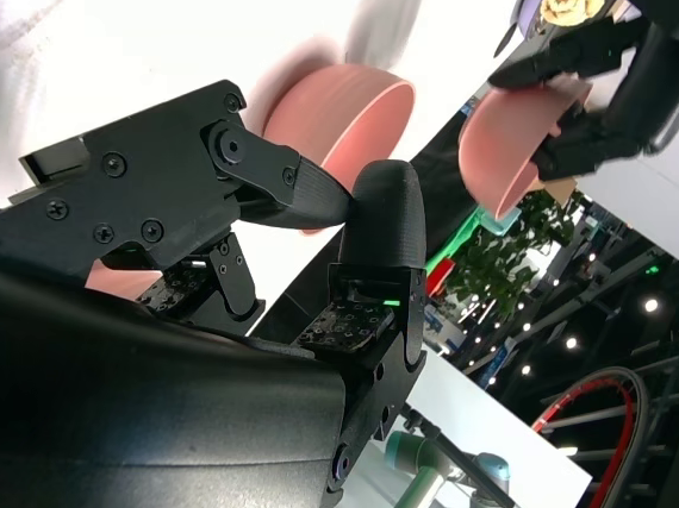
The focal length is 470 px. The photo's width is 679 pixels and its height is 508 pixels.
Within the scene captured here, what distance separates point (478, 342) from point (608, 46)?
16.251 feet

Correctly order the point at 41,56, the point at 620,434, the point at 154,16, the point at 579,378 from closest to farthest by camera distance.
the point at 41,56
the point at 154,16
the point at 620,434
the point at 579,378

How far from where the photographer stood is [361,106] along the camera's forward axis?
0.27m

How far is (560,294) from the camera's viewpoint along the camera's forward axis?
15.081 ft

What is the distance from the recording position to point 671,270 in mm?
3943

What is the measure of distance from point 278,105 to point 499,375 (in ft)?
16.60

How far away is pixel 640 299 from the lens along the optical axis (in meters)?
4.09

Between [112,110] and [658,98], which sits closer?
[112,110]

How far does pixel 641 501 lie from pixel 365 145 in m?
3.55

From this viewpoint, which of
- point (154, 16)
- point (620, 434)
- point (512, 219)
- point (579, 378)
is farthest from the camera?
point (579, 378)

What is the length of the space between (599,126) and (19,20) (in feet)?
1.01

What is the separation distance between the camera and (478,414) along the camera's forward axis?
189.4 cm

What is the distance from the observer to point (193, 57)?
21.6cm

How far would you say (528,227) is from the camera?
3.63m

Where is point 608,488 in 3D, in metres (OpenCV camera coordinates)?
(1.808, 1.581, 3.081)

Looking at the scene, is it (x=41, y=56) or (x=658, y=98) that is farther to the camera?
(x=658, y=98)

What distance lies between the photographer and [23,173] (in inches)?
7.06

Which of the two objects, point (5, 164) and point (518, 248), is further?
point (518, 248)

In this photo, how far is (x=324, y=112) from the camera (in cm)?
27.5

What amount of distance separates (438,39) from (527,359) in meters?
4.73

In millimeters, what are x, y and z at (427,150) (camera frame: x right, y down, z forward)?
(200, -237, 1066)

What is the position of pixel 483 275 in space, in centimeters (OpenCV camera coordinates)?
(112.2, 16.7, 363.9)
